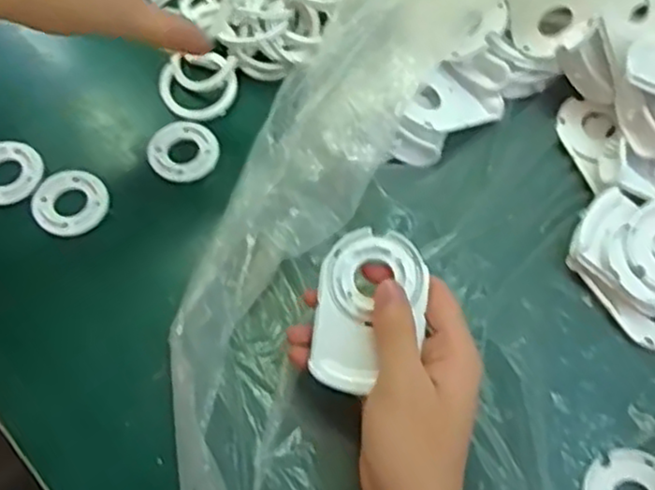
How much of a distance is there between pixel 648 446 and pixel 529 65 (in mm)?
253

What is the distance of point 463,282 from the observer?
1.396 ft

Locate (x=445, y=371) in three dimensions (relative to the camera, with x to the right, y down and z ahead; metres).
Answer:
(0.058, 0.062, 0.337)

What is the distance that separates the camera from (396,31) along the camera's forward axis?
17.52 inches

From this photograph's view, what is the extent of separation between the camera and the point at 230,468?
1.165ft

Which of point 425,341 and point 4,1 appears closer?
point 4,1

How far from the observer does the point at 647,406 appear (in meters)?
0.399

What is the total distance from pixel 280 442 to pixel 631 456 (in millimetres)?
196

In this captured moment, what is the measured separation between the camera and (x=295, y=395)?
378 mm

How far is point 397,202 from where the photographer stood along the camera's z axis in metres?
0.422

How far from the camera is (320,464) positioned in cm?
36.7

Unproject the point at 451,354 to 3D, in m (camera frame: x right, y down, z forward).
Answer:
(0.062, 0.055, 0.343)

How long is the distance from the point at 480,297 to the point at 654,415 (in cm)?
11.8

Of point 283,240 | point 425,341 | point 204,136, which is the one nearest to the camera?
point 425,341

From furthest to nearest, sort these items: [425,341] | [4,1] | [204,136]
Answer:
[204,136], [425,341], [4,1]

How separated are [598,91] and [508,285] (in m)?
0.149

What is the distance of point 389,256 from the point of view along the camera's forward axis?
1.197ft

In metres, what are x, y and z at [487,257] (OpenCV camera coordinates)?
(0.100, 0.008, 0.433)

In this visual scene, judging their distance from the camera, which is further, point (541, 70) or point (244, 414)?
point (541, 70)

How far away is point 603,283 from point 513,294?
0.054 m

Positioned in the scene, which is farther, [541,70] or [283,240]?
[541,70]

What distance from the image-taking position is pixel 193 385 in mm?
356

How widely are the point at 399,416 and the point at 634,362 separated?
0.176 metres
